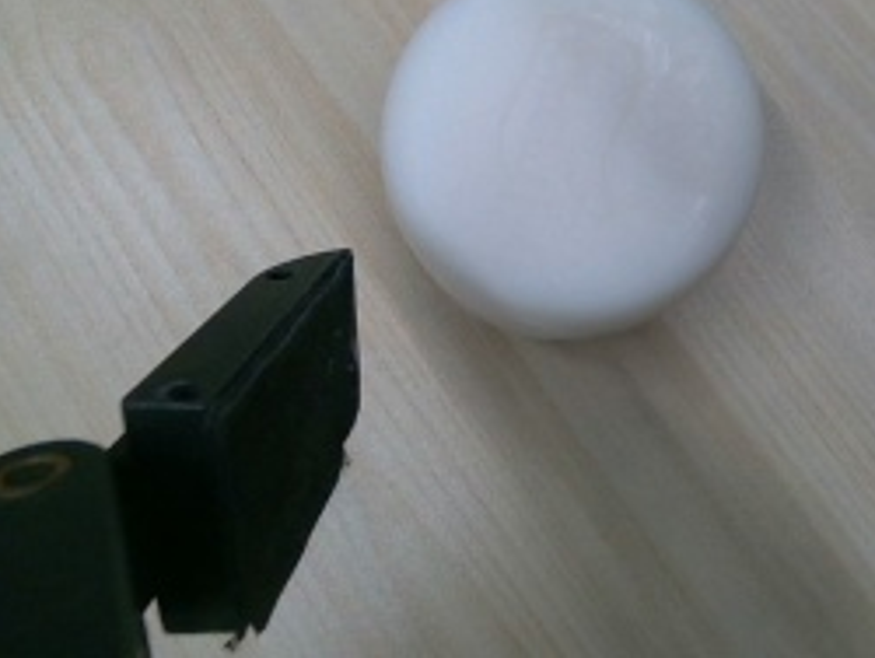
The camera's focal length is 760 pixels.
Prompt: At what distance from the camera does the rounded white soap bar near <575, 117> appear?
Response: The depth is 12.3 centimetres.

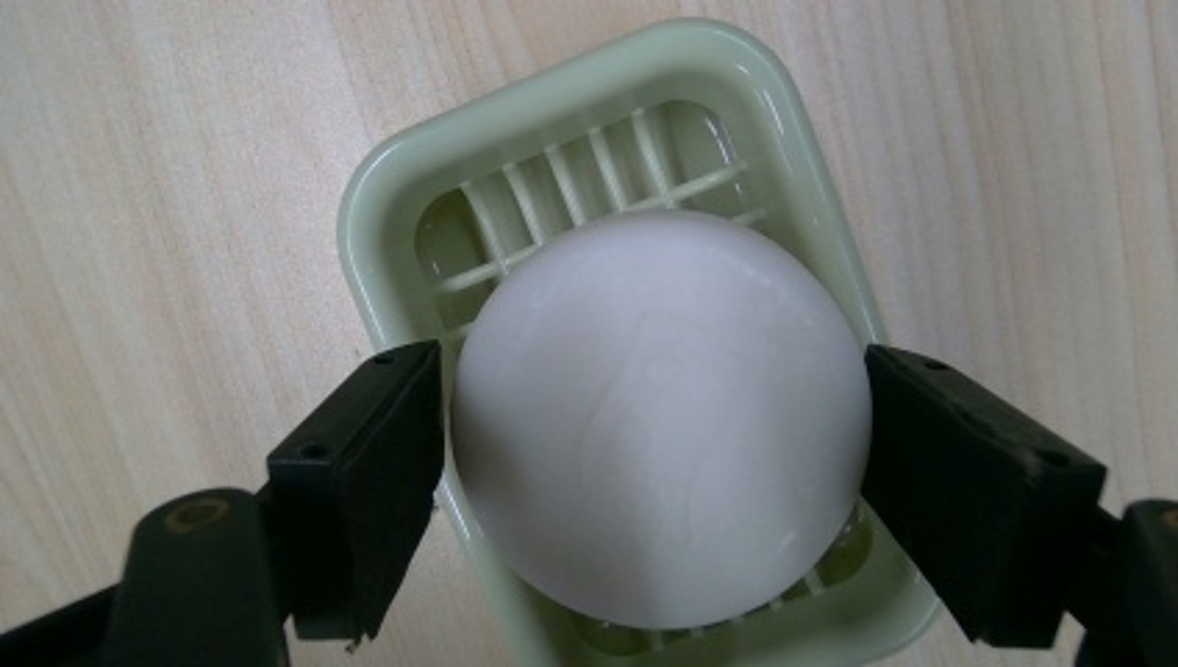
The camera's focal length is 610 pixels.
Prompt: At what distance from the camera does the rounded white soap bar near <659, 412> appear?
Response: The depth is 7.1 centimetres.

